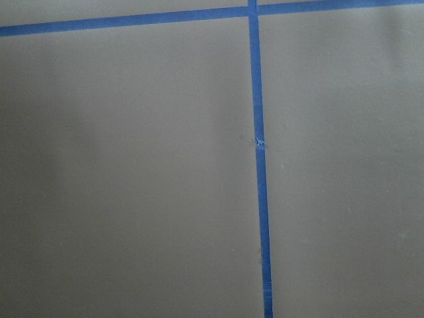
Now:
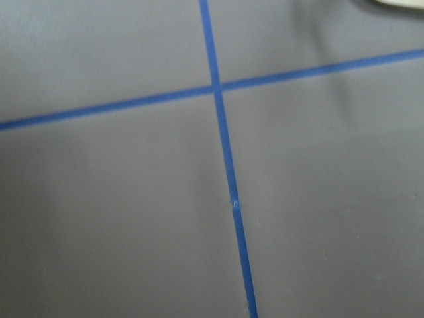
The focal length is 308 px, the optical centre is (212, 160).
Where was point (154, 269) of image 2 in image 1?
[164, 205]
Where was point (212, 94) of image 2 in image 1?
[247, 16]
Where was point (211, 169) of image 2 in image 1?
[237, 102]
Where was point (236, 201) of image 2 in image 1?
[261, 141]
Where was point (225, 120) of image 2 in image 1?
[259, 48]
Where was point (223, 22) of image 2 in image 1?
out of view
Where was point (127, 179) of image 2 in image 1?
[143, 105]
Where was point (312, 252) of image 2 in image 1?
[336, 202]
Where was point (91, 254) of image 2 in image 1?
[97, 183]
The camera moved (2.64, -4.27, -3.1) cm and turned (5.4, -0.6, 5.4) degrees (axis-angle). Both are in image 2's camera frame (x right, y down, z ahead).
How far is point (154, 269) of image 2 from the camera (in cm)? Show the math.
Match in image 1: (164, 205)
Lens distortion: small
Corrected for the turn = (164, 205) rotated by (-5.4, 0.6, -5.4) degrees = (172, 239)
Shift in y = 239 - 269 = -30 px
Pixels from centre = 239 - 160 = 79 px
Depth = (focal length · move down - pixels from centre · move ahead) / shift = (308 · (-4.27) - 79 · (-3.1)) / (-30) = (-1315.16 - (-244.9)) / (-30) = -1070.26 / (-30) = 35.7 cm
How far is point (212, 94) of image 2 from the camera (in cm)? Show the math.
Match in image 1: (247, 16)
Lens distortion: small
Corrected for the turn = (247, 16) rotated by (-5.4, 0.6, -5.4) degrees = (237, 47)
Shift in y = 47 - 94 = -47 px
Pixels from centre = 47 - 160 = -113 px
Depth = (focal length · move down - pixels from centre · move ahead) / shift = (308 · (-4.27) - (-113) · (-3.1)) / (-47) = (-1315.16 - 350.3) / (-47) = -1665.46 / (-47) = 35.4 cm
